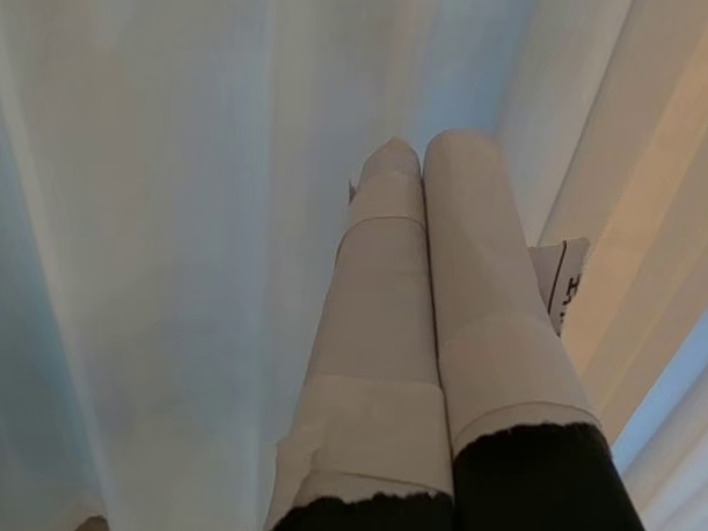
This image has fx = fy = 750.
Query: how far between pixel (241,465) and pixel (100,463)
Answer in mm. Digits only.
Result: 149
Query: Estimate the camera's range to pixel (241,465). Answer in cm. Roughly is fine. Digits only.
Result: 84
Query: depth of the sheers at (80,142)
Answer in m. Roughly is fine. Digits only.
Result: 0.52
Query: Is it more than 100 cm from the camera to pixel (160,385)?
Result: no
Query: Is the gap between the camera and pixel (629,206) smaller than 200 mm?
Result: no
